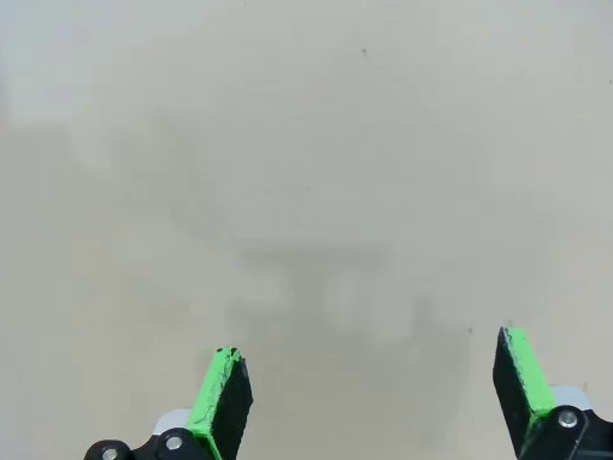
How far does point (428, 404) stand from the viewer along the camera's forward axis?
9.49 inches

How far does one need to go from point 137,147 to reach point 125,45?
95 millimetres

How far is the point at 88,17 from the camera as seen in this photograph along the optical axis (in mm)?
318

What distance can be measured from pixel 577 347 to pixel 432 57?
0.220 meters

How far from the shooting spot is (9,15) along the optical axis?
0.331 metres

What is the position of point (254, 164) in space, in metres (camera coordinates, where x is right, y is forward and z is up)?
(-0.033, 0.277, 0.042)

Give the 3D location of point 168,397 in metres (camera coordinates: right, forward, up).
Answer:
(-0.087, 0.251, -0.104)

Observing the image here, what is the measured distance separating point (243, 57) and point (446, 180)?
0.163 meters

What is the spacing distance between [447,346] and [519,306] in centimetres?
5.3

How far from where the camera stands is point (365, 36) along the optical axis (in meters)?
0.291

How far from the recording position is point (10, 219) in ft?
0.929

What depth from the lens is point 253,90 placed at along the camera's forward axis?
0.289 meters

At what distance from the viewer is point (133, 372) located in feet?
0.836

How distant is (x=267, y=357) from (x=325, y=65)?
0.195 m

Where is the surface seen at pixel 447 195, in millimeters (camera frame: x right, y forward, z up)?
(88, 265, 22)

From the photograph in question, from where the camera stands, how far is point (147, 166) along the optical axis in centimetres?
28.3

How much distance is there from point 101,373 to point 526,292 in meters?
0.278

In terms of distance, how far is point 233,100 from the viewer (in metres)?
0.288
